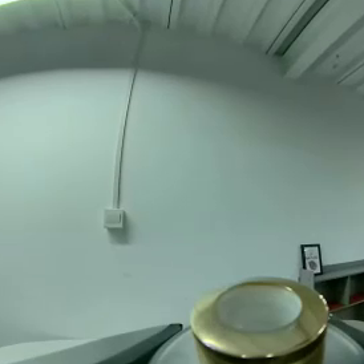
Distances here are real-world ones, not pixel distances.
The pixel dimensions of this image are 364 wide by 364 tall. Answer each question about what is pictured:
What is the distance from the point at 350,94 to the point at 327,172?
0.95 metres

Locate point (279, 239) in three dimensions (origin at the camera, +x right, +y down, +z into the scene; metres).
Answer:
(0.534, 0.315, 0.994)

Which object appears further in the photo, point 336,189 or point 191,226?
point 336,189

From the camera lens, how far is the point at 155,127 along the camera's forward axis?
110.4cm

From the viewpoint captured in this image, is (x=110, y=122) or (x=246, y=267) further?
(x=110, y=122)

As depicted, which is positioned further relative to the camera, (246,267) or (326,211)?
(326,211)

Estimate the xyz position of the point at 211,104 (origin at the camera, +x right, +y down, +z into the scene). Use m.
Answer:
(0.152, -0.452, 1.173)

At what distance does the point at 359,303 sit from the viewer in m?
0.85

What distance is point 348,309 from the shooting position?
842mm

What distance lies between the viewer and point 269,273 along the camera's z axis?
93.7cm

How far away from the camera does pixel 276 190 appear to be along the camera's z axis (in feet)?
3.52

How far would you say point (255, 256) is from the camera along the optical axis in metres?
0.96

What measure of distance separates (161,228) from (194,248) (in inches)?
7.30

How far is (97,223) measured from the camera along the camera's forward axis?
3.131ft

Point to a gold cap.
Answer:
(259, 342)

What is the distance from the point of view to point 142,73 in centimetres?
118.7

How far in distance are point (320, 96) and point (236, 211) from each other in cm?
120.0

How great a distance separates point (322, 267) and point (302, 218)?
1.134ft
